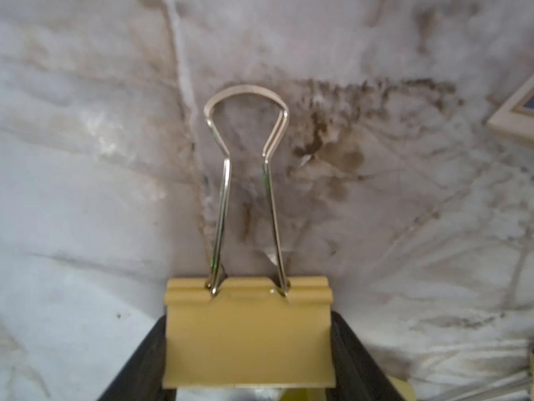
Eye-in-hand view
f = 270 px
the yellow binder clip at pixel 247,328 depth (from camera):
8cm.
